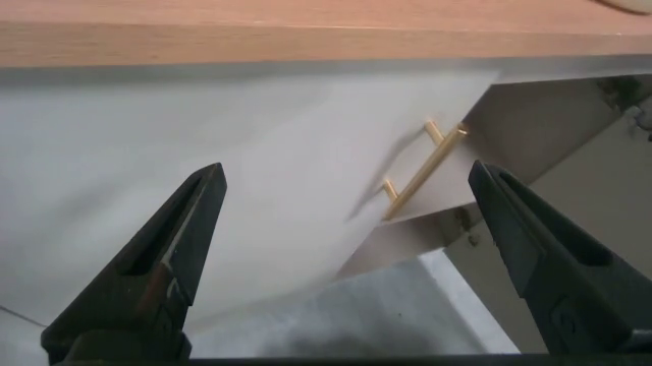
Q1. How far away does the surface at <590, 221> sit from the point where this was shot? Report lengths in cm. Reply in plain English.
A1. The surface at <590, 221> sits 57.8 cm from the camera.

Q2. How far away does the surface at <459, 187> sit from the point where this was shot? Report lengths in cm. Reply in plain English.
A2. The surface at <459, 187> sits 64.0 cm from the camera.

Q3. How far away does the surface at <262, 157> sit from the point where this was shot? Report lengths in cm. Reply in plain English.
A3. The surface at <262, 157> sits 21.4 cm from the camera.

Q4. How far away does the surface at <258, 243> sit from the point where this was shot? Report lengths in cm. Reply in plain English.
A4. The surface at <258, 243> sits 34.4 cm from the camera.

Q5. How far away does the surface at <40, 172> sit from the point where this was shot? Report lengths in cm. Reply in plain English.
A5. The surface at <40, 172> sits 15.0 cm from the camera.

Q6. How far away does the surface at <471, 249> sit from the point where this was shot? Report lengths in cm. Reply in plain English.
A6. The surface at <471, 249> sits 81.5 cm from the camera.

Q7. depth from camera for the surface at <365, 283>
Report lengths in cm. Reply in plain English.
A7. The surface at <365, 283> appears at a camera distance of 91.8 cm.

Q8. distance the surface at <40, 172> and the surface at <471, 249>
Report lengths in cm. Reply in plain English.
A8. The surface at <471, 249> lies at a distance from the surface at <40, 172> of about 84.1 cm.

